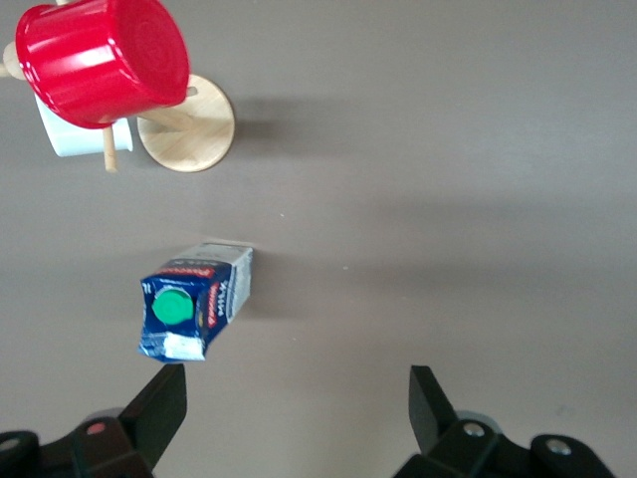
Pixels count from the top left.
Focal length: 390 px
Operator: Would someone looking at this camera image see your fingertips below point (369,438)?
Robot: No.
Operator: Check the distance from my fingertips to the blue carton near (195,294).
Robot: Approx. 21.6 cm.
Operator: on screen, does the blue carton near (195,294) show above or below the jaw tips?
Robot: Above.
